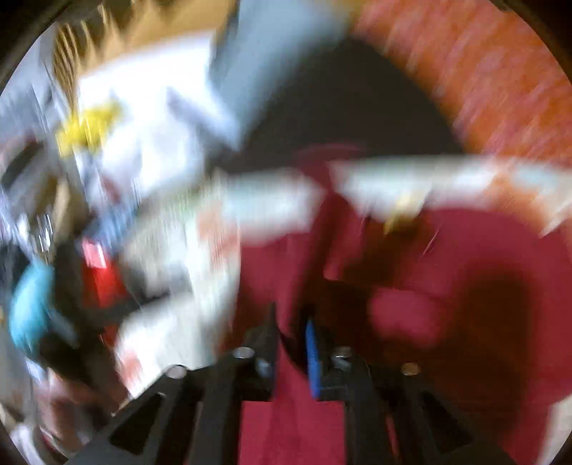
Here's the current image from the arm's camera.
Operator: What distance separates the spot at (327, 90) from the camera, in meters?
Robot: Roughly 0.27 meters
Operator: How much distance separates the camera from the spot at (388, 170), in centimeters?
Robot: Roughly 31 centimeters
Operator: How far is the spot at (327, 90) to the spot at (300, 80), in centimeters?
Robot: Roughly 5 centimeters
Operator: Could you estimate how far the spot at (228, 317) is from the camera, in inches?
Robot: Roughly 11 inches
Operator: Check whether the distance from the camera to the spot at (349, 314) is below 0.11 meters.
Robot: Nope
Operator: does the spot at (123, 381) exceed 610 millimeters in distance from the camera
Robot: Nope
